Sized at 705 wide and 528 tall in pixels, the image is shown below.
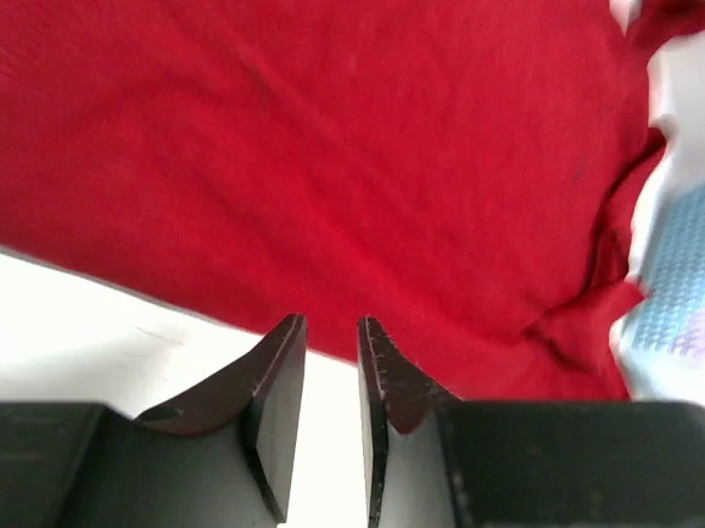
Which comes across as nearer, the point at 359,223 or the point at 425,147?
the point at 359,223

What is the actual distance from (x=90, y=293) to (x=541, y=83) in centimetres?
33.6

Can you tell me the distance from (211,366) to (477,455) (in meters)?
0.17

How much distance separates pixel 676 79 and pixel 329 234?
0.58 metres

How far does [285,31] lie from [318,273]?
0.10m

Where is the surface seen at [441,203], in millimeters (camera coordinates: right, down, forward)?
(53, -36, 288)

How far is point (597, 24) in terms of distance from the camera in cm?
41.0

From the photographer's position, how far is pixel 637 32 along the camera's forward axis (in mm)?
472

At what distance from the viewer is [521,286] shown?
38.3 centimetres

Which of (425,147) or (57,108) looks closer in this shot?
(57,108)

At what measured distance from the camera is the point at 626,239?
0.51 m

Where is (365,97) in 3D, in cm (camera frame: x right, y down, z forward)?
(0.6, -8.0, 23.1)

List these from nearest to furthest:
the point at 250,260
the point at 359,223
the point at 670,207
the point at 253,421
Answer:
1. the point at 253,421
2. the point at 250,260
3. the point at 359,223
4. the point at 670,207

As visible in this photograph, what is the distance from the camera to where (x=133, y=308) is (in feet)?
0.54

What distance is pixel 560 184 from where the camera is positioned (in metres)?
0.41

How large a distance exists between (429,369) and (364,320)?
17.5cm

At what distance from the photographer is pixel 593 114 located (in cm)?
43.9

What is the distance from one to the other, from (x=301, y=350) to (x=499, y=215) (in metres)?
0.25

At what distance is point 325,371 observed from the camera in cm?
23.7

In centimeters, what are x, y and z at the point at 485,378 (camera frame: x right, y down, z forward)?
(10.0, 8.7, 35.9)

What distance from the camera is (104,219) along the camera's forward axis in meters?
0.15

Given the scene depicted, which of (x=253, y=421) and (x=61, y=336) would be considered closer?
(x=253, y=421)

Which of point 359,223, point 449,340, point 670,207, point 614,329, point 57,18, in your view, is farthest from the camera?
point 670,207
